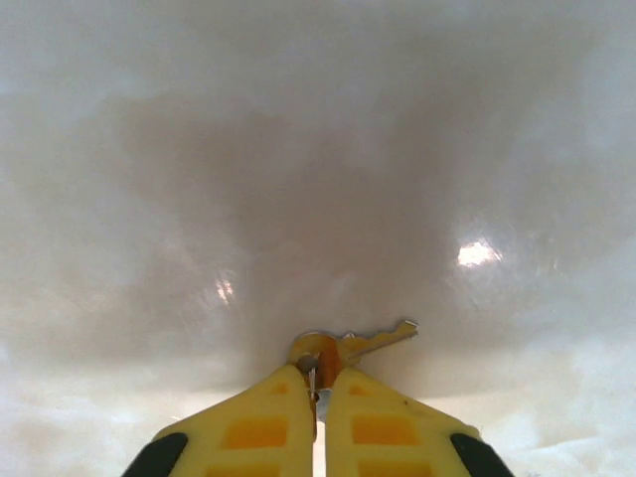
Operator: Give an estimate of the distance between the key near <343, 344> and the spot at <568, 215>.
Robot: Close to 0.05 m.
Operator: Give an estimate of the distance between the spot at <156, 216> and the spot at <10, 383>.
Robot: Close to 0.07 m.
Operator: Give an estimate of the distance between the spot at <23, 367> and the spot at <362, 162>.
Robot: Close to 0.10 m.
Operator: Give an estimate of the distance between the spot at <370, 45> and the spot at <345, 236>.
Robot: Close to 0.03 m.
